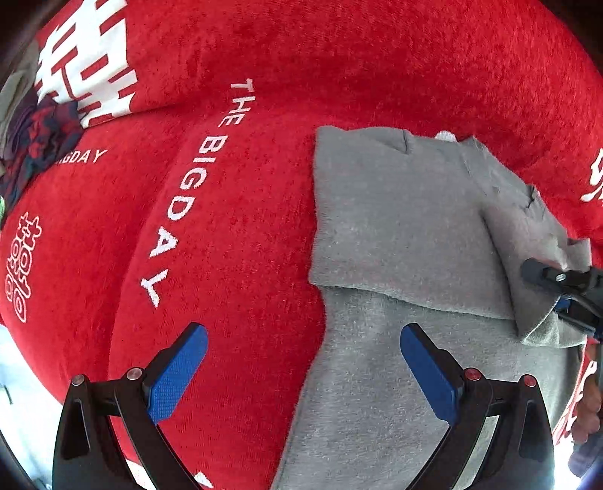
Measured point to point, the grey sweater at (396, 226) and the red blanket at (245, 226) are 0.12 m apart.
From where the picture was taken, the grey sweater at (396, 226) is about 0.17 m away.
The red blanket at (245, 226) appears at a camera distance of 0.18 m.
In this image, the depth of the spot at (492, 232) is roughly 0.17 m.
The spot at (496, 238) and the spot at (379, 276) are 0.14 m apart.
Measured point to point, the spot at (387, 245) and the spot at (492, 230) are 0.13 m apart.
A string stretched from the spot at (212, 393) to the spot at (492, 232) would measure 0.29 m.
